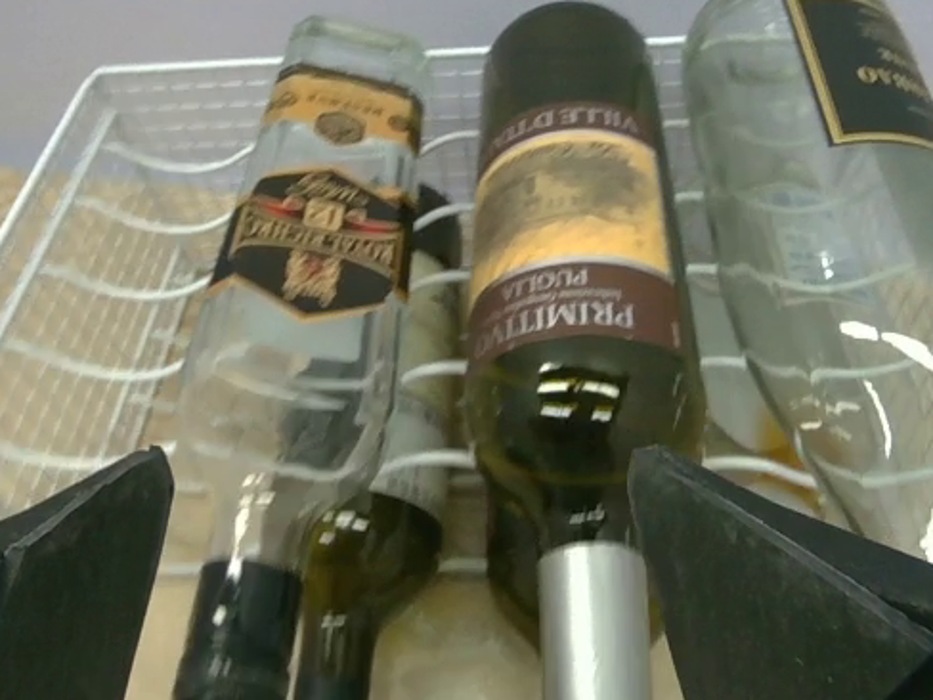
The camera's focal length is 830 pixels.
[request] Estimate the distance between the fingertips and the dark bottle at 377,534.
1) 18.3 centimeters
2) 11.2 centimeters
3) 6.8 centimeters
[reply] 1)
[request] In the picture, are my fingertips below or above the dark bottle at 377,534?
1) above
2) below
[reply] 1)
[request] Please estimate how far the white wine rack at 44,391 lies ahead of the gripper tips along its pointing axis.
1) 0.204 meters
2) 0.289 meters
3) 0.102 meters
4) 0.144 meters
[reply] 1)
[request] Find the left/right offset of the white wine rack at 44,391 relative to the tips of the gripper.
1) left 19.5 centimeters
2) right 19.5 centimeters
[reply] 1)
